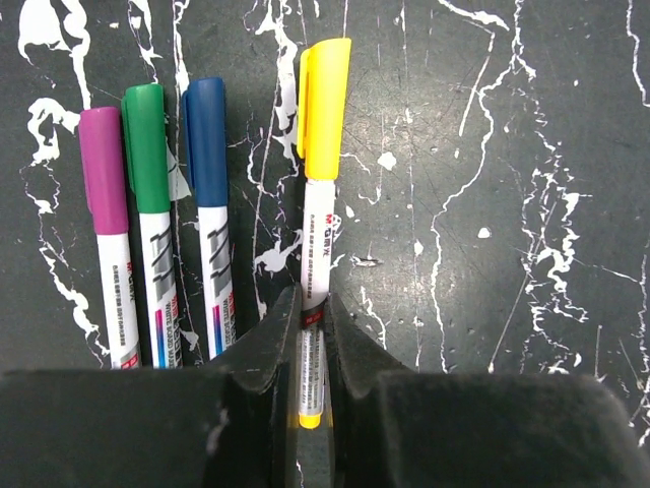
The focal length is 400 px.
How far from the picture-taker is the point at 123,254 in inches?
5.49

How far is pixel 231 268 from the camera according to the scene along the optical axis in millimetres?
148

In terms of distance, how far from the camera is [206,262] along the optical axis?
0.142m

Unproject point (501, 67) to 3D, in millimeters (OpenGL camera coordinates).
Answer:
(66, 64, -142)

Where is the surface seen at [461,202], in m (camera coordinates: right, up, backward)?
(0.055, 0.017, -0.153)

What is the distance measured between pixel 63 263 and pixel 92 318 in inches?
0.93

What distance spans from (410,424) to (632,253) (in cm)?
18.0

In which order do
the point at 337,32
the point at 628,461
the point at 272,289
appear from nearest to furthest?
the point at 628,461, the point at 337,32, the point at 272,289

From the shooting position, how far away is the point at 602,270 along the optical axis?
0.537 feet

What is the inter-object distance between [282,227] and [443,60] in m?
0.083

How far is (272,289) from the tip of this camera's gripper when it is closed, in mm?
17

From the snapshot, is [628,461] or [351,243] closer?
[628,461]

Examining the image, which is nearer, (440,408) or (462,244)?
(440,408)

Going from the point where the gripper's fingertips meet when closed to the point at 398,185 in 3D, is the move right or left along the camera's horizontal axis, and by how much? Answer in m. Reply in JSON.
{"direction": "right", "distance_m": 0.032}

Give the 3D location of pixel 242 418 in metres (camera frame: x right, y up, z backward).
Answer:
(-0.009, -0.020, -0.047)

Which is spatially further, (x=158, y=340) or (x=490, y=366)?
(x=490, y=366)

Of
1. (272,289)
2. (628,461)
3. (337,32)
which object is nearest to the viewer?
(628,461)

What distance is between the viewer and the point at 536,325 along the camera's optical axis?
16.8cm

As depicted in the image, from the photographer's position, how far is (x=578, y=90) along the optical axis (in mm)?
146

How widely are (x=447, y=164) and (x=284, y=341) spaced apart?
0.311ft

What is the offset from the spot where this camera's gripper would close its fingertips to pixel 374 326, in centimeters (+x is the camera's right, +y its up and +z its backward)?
(2.5, -1.4, -1.3)

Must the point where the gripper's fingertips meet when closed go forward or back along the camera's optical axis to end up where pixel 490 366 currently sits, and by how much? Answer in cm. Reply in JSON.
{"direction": "forward", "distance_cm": 2.1}

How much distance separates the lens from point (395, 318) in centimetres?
16.2

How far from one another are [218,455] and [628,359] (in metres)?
0.202

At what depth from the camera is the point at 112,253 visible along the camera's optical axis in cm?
13.8

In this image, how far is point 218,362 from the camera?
0.266ft
